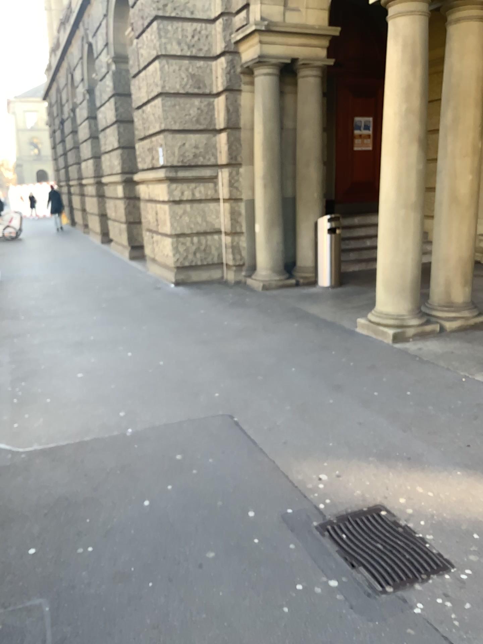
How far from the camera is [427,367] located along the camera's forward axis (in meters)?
4.48

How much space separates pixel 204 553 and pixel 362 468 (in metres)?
1.11

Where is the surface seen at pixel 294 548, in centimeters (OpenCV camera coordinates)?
(24, 105, 244)

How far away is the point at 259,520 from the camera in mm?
2635

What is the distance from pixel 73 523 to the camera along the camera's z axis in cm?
260

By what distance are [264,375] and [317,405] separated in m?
0.72

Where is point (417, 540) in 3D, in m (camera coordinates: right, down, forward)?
(0.81, 1.04, 2.49)

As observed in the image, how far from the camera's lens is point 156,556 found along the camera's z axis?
2.38 metres

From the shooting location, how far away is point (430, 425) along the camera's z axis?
3500mm

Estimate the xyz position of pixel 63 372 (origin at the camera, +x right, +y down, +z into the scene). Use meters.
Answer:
(-1.51, 0.49, 4.61)

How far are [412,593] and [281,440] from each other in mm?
1373

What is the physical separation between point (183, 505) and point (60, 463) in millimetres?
876

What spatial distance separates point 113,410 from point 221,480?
1240 millimetres

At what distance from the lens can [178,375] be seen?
456 centimetres

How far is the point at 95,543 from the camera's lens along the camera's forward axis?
8.05 feet

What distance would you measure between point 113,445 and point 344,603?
176 cm

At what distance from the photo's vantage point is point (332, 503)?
279cm

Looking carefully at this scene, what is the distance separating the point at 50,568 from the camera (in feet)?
7.52
